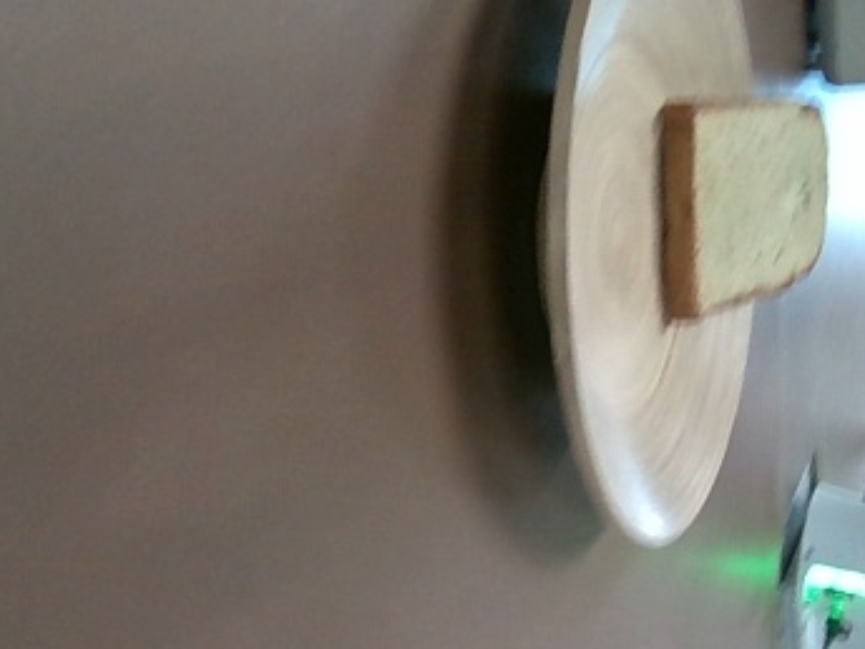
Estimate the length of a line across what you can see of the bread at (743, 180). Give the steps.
True size: about 10.1 cm
Endpoints: (743, 101), (743, 300)
Size in the image = 300 - 101 = 199 px
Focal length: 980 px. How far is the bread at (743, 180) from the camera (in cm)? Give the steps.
Depth = focal length * true size / size in the image = 980 * 10.1 / 199 = 49.7 cm
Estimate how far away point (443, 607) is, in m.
0.39
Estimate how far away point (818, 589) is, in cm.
100.3
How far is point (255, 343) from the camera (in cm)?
28.1
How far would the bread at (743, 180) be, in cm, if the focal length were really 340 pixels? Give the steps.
Depth = focal length * true size / size in the image = 340 * 10.1 / 199 = 17.3 cm
